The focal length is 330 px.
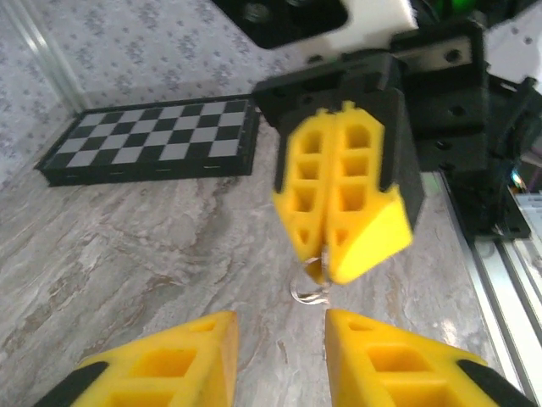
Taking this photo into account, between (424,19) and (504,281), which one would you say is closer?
(424,19)

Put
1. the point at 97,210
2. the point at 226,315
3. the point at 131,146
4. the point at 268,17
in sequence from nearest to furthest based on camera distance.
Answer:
the point at 226,315 → the point at 268,17 → the point at 97,210 → the point at 131,146

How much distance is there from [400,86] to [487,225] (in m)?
0.33

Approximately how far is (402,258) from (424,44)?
297mm

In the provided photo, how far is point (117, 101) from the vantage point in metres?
0.78

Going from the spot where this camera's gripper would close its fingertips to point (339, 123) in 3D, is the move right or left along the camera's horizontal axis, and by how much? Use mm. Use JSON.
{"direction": "right", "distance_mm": 23}

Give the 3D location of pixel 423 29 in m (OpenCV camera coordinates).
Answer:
(0.058, -0.069, 0.129)

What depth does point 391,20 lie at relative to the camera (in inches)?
5.03

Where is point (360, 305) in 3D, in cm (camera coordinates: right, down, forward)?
(9.0, 10.7, 35.1)

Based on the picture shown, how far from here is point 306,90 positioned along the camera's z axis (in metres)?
0.15

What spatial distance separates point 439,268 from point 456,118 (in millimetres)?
270

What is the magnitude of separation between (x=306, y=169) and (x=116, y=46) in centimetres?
72.0

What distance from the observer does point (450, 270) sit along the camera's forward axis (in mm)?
366

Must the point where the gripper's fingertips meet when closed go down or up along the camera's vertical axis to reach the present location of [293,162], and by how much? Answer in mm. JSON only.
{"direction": "up", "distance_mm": 52}

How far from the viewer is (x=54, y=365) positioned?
34.8cm

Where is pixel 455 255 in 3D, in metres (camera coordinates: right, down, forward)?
(0.206, 0.059, 0.377)

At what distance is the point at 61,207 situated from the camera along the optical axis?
0.53m

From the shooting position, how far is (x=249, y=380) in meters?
0.31

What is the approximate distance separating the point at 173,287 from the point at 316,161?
322 millimetres

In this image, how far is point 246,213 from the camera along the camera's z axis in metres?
0.47

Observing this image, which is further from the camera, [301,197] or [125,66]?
[125,66]

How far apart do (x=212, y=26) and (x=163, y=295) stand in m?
0.52

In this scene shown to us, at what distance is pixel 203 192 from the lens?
50.6cm

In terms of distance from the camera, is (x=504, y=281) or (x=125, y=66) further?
(x=125, y=66)

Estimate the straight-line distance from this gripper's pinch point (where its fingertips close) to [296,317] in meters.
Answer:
0.27

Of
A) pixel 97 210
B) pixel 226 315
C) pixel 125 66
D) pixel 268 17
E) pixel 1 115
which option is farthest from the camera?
pixel 125 66

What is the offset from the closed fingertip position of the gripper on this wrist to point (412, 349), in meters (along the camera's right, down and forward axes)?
(0.028, -0.004, -0.024)
